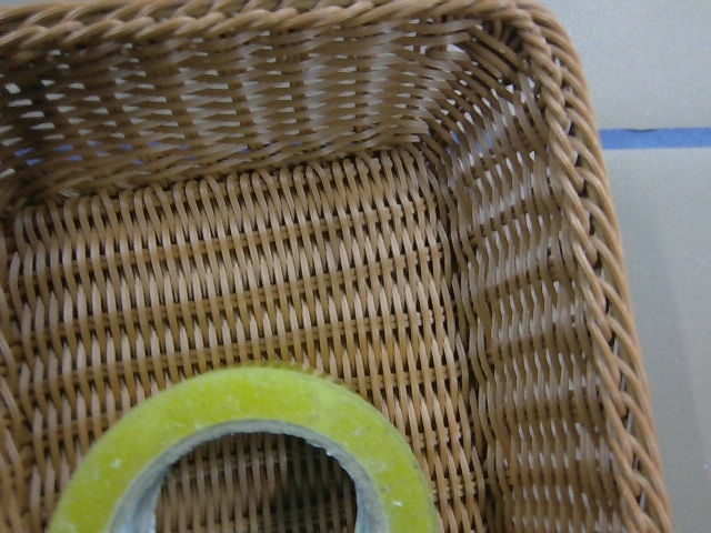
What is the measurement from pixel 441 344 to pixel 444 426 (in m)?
0.032

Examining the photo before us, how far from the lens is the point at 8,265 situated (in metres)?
0.197

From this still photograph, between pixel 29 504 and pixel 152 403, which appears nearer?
pixel 152 403

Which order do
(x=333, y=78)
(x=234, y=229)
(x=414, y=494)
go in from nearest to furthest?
(x=414, y=494) < (x=333, y=78) < (x=234, y=229)

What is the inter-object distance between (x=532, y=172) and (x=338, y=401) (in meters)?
0.100

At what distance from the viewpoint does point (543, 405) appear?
17.7cm

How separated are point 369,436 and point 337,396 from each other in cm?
1.6

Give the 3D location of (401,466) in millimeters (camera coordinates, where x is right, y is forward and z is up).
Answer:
(14, 160, -61)

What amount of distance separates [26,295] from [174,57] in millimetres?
110

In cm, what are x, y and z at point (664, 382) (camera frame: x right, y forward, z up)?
(13.5, 22.5, -4.9)

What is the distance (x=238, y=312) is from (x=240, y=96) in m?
0.082

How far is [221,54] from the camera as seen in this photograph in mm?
167

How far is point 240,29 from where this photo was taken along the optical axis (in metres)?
0.160

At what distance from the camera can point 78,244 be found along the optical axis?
20.2cm

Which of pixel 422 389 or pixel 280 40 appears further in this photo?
pixel 422 389

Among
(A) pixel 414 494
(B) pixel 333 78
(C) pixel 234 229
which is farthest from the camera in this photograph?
(C) pixel 234 229

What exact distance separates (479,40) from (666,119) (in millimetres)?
122

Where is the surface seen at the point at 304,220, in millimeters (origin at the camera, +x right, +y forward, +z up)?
(-21, 210, 20)

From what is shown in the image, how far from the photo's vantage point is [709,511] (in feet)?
0.718

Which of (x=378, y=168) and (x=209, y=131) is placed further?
(x=378, y=168)

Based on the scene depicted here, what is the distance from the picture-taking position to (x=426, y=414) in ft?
0.668

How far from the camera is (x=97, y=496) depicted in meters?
0.153

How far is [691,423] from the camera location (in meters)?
0.224
